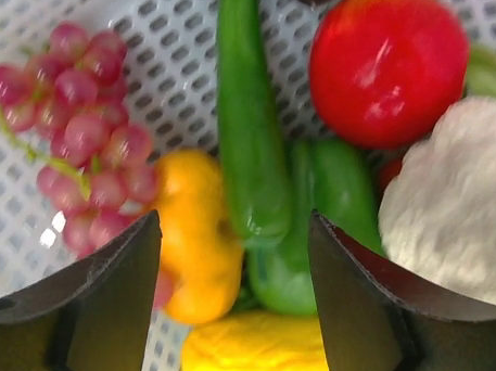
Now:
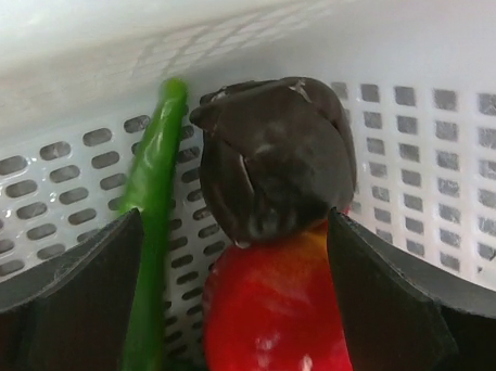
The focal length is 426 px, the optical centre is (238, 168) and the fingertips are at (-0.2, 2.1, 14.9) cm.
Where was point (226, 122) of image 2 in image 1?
out of view
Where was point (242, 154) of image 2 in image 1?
out of view
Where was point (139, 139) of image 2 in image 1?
out of view
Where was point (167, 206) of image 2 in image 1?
[257, 1]
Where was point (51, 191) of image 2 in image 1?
[179, 20]
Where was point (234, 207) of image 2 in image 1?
out of view
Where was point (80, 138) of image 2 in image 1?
out of view
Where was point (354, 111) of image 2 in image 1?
out of view
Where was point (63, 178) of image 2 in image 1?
[184, 8]
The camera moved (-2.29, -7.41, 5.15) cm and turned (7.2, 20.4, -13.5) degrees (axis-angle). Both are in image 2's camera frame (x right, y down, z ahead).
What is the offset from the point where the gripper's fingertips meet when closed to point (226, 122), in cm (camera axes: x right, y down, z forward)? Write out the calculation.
Same point in image 1: out of view, so can't triangulate
Depth by eye ≈ 14.2 cm
Right of the camera = (x - centre x) × depth / focal length = (226 - 238) × 14.2 / 426 = -0.4 cm
Down from the camera = (y - centre y) × depth / focal length = (122 - 168) × 14.2 / 426 = -1.5 cm
From the fingertips = (right, down, depth) - fingertips = (-0.4, -1.5, 14.2) - (-0.2, 2.1, 14.9) = (-0.2, -3.6, -0.7) cm
Between the fingers? no
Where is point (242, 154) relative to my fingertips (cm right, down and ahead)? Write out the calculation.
Same point in image 1: out of view, so can't triangulate
Depth by eye ≈ 13.8 cm
Right of the camera = (x - centre x) × depth / focal length = (242 - 238) × 13.8 / 426 = 0.1 cm
Down from the camera = (y - centre y) × depth / focal length = (154 - 168) × 13.8 / 426 = -0.5 cm
From the fingertips = (right, down, depth) - fingertips = (0.1, -0.5, 13.8) - (-0.2, 2.1, 14.9) = (0.3, -2.6, -1.1) cm
Between the fingers? no
